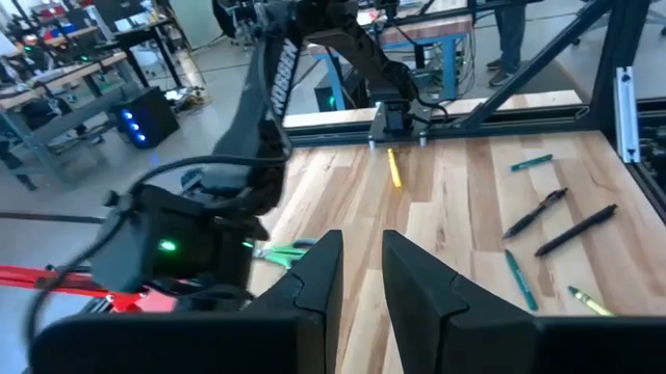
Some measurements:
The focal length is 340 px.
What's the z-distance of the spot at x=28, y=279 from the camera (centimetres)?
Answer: 38.3
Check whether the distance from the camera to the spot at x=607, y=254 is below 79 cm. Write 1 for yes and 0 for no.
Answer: 1
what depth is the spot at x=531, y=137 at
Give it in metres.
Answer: 0.642
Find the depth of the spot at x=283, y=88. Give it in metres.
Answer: 0.352
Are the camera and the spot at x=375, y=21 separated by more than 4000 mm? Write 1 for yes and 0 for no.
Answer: 0
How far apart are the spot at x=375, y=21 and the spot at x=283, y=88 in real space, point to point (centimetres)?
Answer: 168.6
